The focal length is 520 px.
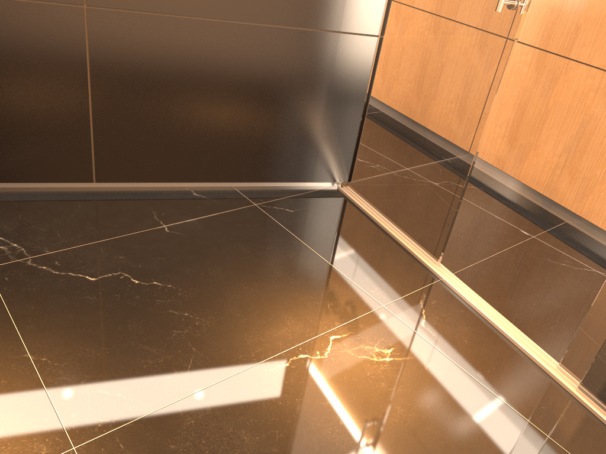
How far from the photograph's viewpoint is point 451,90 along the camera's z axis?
2419mm

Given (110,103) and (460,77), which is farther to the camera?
(110,103)

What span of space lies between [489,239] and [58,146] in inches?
93.5

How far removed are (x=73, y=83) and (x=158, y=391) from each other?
5.11 ft

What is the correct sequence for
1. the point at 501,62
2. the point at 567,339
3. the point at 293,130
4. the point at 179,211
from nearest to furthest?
the point at 501,62 → the point at 567,339 → the point at 179,211 → the point at 293,130

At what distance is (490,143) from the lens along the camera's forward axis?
376 cm

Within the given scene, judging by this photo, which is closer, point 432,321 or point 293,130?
point 432,321

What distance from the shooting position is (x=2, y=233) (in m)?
2.36

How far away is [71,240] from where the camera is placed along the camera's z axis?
7.85ft

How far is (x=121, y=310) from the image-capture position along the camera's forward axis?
2.05m

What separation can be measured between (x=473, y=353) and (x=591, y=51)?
2.03m

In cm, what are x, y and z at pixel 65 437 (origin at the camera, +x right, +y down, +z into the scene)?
(-70, 62, 155)

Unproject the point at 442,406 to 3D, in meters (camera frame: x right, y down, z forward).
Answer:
(0.50, 0.64, 1.88)

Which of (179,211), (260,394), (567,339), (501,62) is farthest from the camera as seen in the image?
(179,211)

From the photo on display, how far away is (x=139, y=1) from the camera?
239 cm

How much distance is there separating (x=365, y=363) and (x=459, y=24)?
5.01 ft

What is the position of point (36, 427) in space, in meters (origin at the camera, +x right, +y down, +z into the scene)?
(-0.79, 0.60, 1.56)

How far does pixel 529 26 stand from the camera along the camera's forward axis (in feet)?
11.1

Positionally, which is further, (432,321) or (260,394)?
(432,321)

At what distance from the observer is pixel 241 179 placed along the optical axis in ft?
9.94

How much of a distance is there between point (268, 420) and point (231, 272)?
808mm

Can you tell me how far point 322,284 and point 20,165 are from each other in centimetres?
161

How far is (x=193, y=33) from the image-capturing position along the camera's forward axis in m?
2.53
